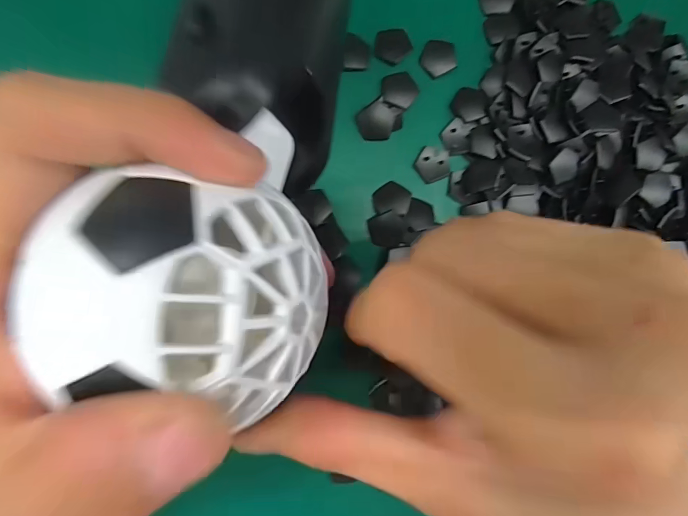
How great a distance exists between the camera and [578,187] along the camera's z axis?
202 mm

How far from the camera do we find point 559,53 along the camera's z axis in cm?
20.6

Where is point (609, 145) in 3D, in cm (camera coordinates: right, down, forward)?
(14.1, -6.0, 20.3)

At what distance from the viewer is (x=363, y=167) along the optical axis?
201 millimetres

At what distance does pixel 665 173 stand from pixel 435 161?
4.97 inches

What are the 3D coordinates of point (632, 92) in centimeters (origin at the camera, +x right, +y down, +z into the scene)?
(15.6, -9.0, 20.8)

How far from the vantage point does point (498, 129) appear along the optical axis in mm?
200

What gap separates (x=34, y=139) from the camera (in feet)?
0.220

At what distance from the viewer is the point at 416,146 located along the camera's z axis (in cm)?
20.3

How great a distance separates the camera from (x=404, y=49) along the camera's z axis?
0.661 feet

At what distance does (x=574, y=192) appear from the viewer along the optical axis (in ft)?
0.664

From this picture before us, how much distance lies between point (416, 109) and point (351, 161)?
0.147ft

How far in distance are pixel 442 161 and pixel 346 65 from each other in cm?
7.0

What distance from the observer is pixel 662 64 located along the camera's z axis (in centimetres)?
21.6

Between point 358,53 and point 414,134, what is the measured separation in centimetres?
5.1

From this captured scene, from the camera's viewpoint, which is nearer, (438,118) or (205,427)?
(205,427)

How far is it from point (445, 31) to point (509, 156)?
0.252 feet

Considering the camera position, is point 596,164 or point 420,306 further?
point 596,164

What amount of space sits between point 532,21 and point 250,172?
0.689 ft

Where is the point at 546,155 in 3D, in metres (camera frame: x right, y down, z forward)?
(0.105, -0.053, 0.199)
